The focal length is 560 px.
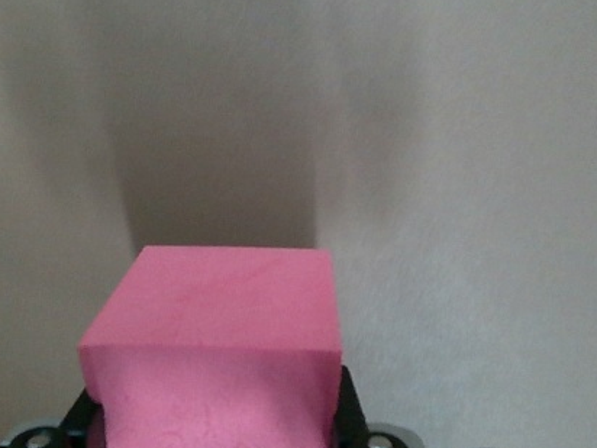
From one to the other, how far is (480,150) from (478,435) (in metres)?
0.11

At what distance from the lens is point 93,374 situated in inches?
5.00

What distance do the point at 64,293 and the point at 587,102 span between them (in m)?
0.20

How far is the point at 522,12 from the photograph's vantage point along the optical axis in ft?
0.59

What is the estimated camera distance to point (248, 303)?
0.14m

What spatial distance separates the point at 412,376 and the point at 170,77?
0.14m

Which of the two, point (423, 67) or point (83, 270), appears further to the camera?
point (83, 270)

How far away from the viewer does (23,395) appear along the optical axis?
23.2 cm

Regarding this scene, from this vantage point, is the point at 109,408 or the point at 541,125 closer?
the point at 109,408

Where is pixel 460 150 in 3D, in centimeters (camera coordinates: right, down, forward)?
(5.5, -2.5, 19.4)

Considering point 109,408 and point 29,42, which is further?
point 29,42

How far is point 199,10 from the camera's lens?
18.7 centimetres

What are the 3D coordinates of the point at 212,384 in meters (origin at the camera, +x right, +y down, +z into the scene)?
(-0.020, 0.036, 0.127)

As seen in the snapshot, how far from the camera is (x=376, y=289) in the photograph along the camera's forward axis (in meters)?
0.21

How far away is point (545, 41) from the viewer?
0.18 m

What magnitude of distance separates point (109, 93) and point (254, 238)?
0.244 ft

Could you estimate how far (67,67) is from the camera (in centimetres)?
19.5

